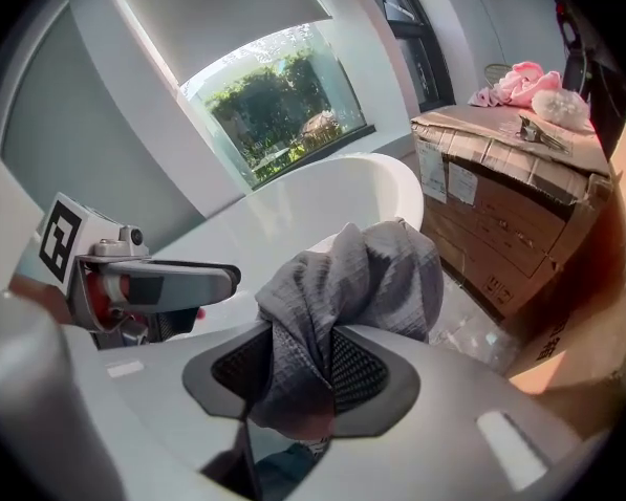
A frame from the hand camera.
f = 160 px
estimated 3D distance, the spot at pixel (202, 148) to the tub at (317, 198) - 18.1 inches.
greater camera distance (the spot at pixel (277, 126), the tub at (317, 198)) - The spot at pixel (277, 126).
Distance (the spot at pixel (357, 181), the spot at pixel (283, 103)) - 29.2 inches.
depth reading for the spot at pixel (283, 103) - 26.1 inches.
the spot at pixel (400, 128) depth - 24.2 inches.
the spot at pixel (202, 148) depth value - 16.9 inches.
